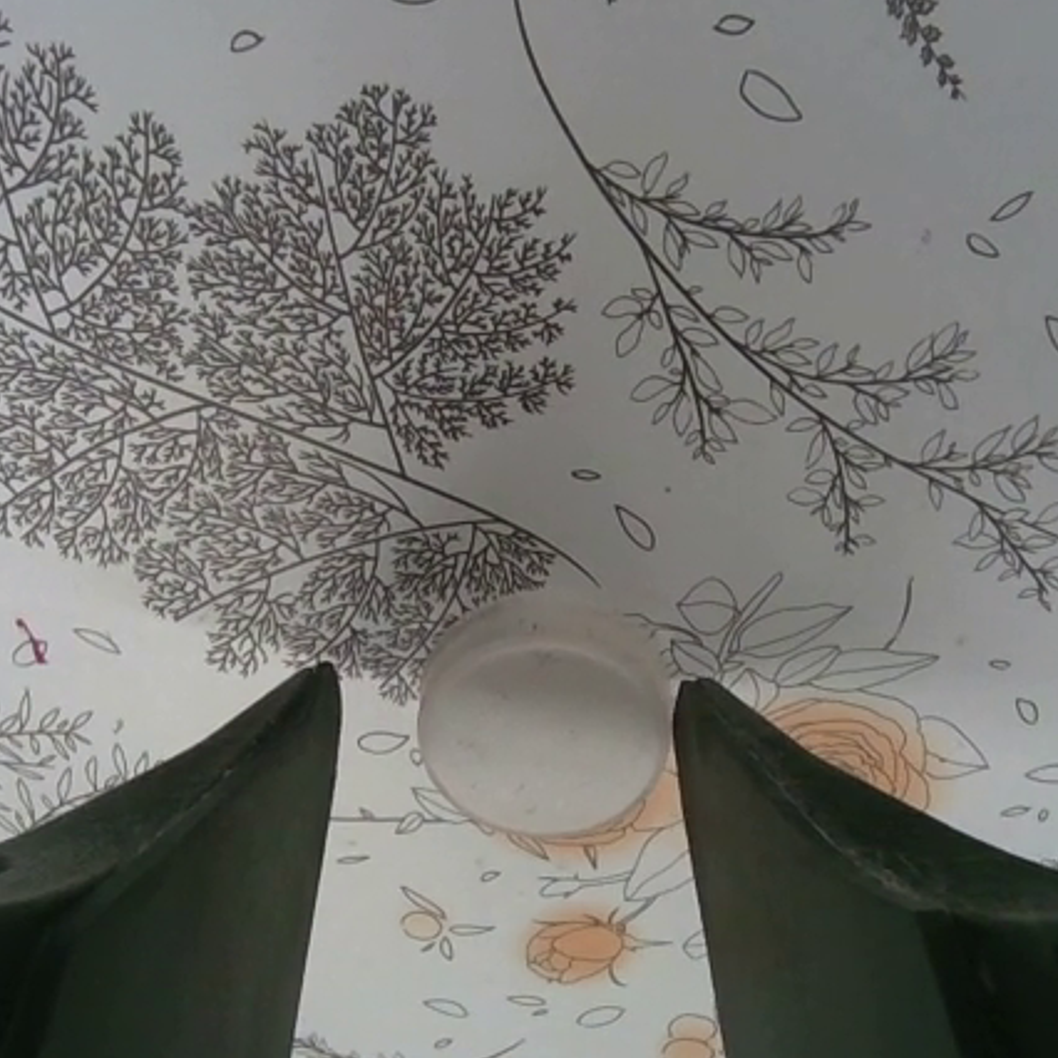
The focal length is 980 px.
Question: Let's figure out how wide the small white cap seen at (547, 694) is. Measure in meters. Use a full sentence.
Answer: The width across the small white cap seen at (547, 694) works out to 0.04 m.

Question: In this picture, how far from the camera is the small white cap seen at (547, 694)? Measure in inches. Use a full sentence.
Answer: The camera sees the small white cap seen at (547, 694) at a depth of 5 in.

